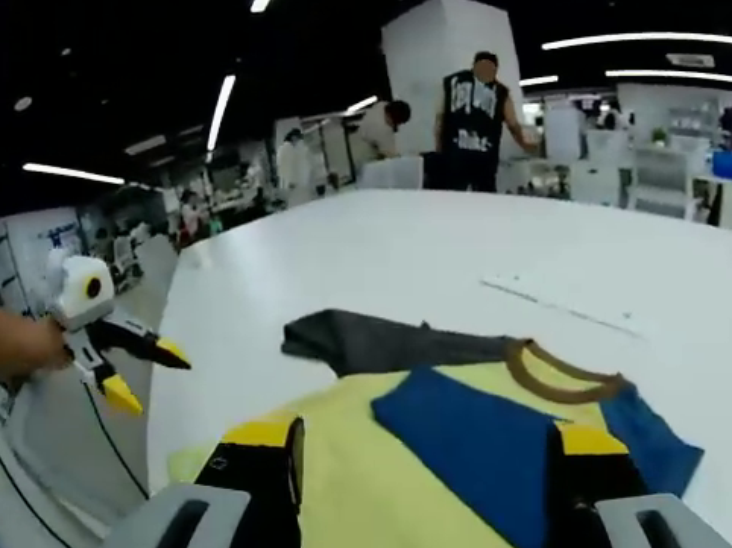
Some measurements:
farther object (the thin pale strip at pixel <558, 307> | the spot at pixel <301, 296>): the spot at pixel <301, 296>
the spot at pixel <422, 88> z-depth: 276.3 centimetres
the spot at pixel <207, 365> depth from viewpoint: 45.3 centimetres
